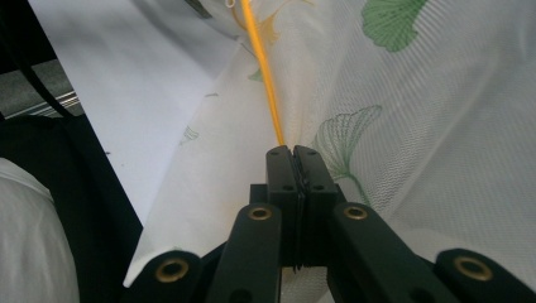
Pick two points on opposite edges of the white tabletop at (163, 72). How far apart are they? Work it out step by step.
Physical size ≈ 17.3 cm
Edges: (86, 112), (236, 36)
Size in pixels = √((236 - 86)² + (112 - 36)²) = 168 px
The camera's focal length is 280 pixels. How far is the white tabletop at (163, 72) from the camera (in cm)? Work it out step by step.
Distance from the camera = focal length · physical size / size in pixels = 280 · 17.3 / 168 = 28.8 cm
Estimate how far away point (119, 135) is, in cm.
23.4
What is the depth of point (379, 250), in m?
0.060
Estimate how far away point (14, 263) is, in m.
0.191
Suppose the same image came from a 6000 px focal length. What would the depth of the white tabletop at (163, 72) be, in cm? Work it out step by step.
Distance from the camera = focal length · physical size / size in pixels = 6000 · 17.3 / 168 = 617.9 cm
